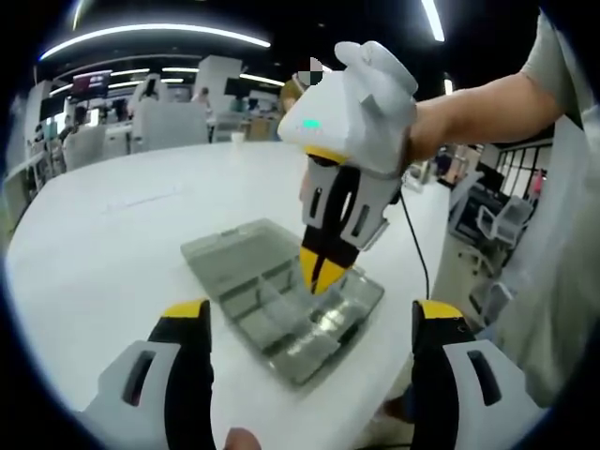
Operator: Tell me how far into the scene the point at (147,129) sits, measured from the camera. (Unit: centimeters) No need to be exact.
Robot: 78 cm.
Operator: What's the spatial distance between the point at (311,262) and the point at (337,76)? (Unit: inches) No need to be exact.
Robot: 6 in.
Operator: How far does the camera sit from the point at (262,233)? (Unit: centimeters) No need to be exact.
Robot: 34 cm.
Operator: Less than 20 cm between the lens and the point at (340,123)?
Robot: Yes.
